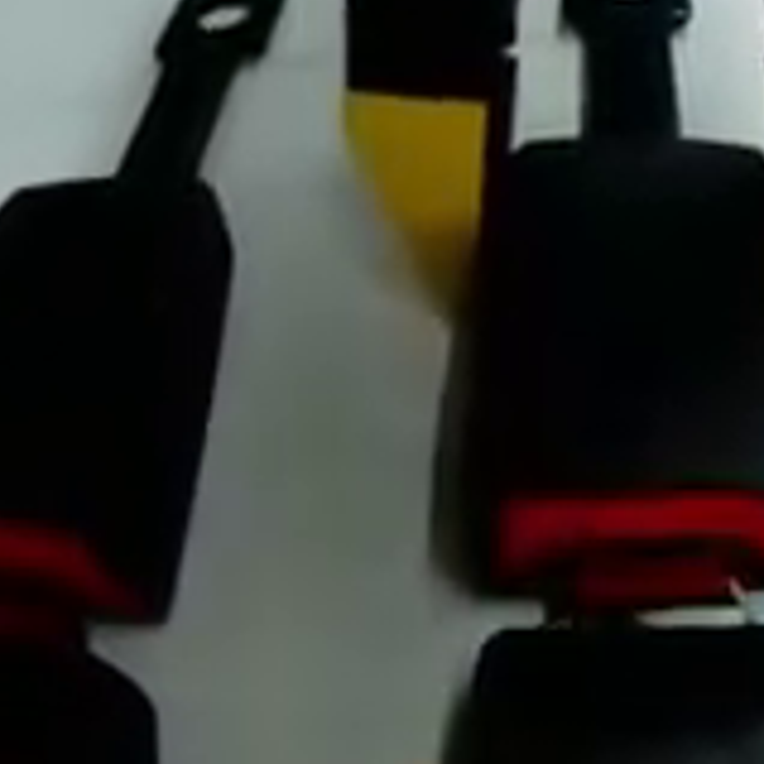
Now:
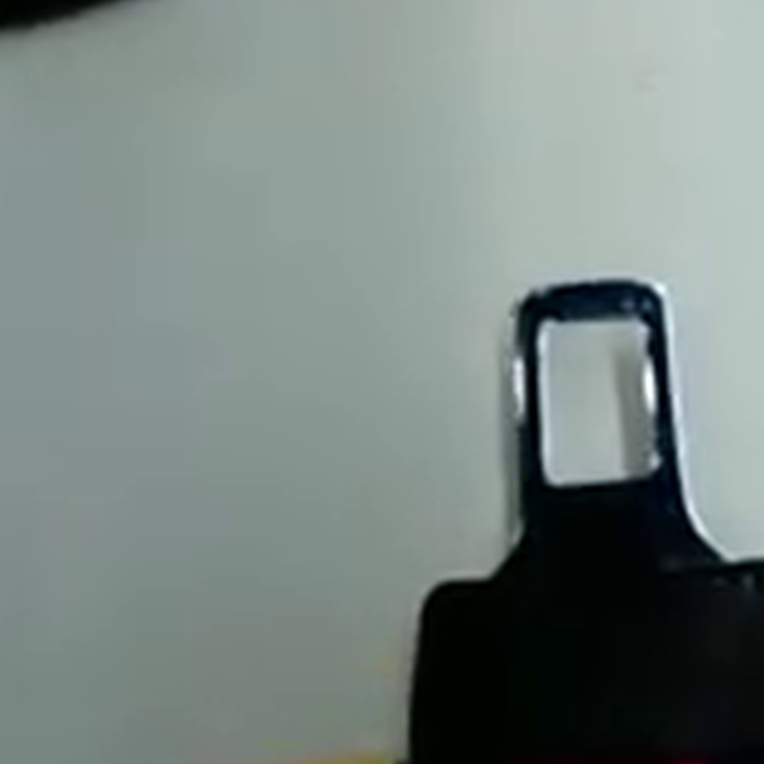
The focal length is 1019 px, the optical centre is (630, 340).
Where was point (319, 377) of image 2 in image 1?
out of view
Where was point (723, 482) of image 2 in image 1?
out of view
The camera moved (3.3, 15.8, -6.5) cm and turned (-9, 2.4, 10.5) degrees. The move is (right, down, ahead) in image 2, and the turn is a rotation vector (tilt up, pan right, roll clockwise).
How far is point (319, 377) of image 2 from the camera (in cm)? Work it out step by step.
Same point in image 1: out of view, so can't triangulate
Depth ≈ 15.1 cm
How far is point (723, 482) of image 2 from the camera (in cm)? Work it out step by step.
Same point in image 1: out of view, so can't triangulate
Depth ≈ 14.3 cm
